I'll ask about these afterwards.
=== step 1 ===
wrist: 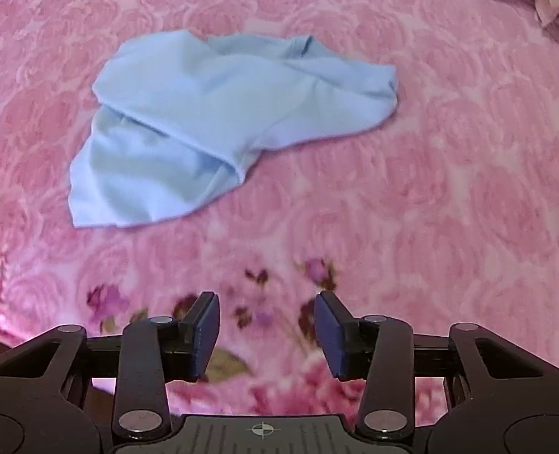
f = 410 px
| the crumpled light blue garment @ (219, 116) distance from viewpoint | 22.8 inches. |
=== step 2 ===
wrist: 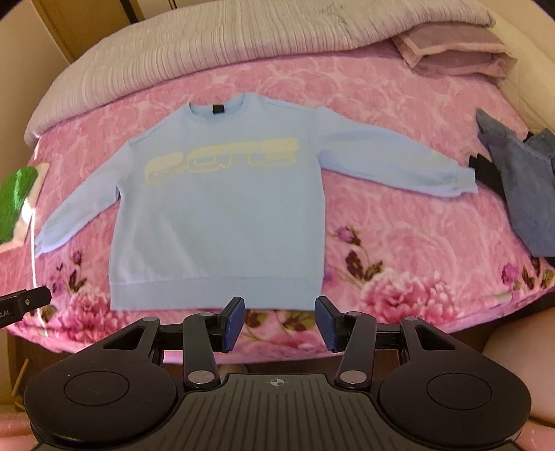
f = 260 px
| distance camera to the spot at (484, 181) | 18.5 inches. |
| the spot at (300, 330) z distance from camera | 16.6 inches. |
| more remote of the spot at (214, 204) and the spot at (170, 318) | The spot at (214, 204). |
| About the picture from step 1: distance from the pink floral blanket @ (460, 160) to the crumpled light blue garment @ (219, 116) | 13.9 inches. |
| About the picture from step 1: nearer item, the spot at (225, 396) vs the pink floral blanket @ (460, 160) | The spot at (225, 396). |
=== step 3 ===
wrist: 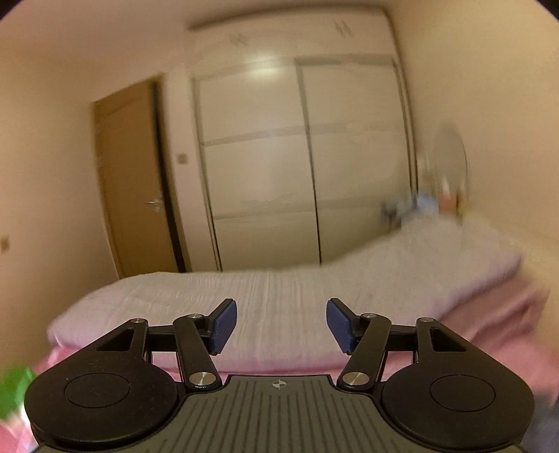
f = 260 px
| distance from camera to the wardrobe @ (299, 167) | 83.1 inches. |
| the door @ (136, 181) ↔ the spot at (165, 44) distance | 55.2 inches. |
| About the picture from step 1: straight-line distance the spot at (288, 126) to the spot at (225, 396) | 14.6 inches. |
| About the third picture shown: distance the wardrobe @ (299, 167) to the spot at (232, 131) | 25.8 inches. |
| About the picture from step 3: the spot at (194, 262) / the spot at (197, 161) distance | 37.0 inches. |
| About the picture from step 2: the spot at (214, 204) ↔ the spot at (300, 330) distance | 11.6 inches. |
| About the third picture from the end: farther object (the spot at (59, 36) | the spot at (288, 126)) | The spot at (59, 36). |
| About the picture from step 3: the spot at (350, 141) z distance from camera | 79.9 inches. |
